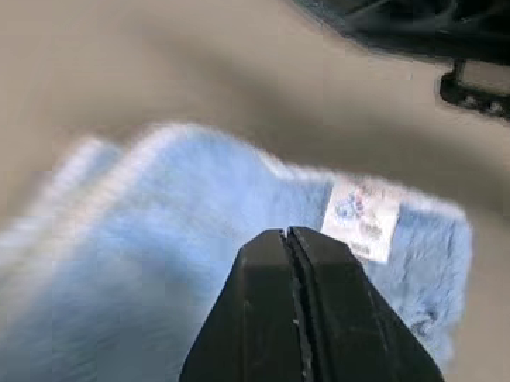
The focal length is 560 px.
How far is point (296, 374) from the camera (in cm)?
6.3
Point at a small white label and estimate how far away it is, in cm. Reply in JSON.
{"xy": [362, 210], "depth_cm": 20.9}
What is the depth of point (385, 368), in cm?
6.3
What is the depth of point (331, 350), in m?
0.064
